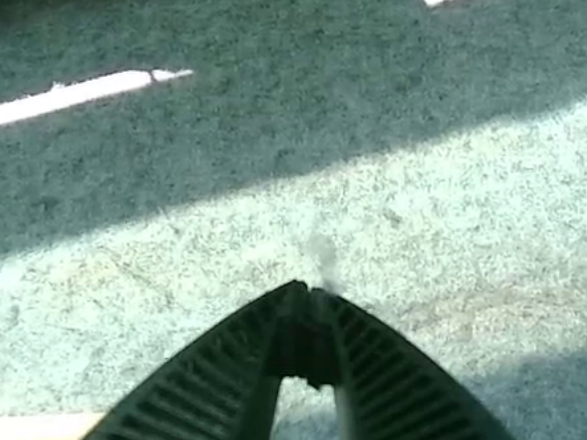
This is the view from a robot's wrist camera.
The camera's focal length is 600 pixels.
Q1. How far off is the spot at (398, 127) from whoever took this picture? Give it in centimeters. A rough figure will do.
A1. ~24 cm

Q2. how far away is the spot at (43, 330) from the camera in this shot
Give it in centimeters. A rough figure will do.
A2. ~23 cm

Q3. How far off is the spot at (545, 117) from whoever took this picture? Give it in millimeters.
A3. ~231 mm

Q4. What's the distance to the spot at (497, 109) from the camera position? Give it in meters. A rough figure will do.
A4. ~0.24 m

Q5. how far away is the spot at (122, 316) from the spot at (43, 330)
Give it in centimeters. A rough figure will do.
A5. ~3 cm

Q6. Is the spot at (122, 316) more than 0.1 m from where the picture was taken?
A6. Yes

